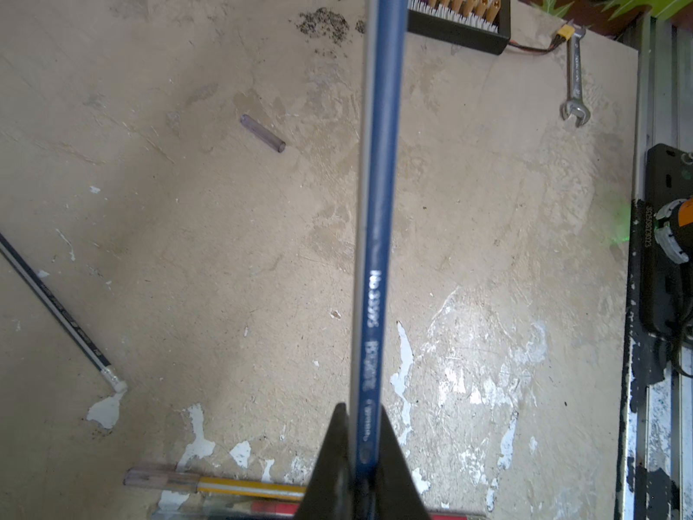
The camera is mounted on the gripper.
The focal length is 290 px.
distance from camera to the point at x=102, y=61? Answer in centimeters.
It's roughly 28.8 cm from the lens.
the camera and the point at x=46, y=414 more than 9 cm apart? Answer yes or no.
Yes
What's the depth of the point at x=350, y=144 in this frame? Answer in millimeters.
The camera is 284 mm from the point at x=350, y=144.
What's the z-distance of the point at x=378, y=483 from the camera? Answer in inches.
2.6 in.
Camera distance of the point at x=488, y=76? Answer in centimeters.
Looks like 32.1 cm.
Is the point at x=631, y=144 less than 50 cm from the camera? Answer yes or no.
Yes
